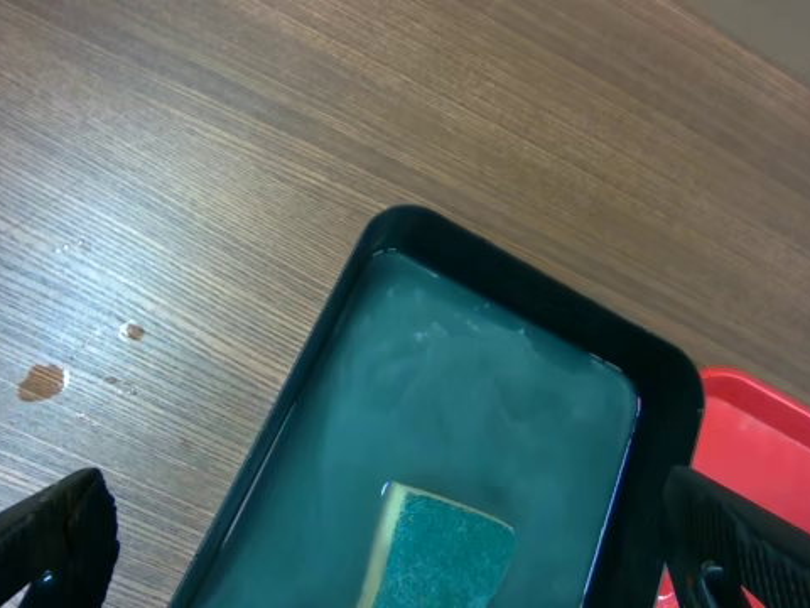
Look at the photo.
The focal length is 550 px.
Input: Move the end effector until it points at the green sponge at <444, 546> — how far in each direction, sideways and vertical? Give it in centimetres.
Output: 2.5 centimeters right, 12.0 centimeters down
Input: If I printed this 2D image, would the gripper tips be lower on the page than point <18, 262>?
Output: yes
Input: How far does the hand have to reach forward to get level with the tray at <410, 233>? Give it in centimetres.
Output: 18.7 centimeters
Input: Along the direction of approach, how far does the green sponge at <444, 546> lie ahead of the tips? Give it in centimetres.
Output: 9.1 centimeters
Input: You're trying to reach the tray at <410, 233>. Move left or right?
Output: right
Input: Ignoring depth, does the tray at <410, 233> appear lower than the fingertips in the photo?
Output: no
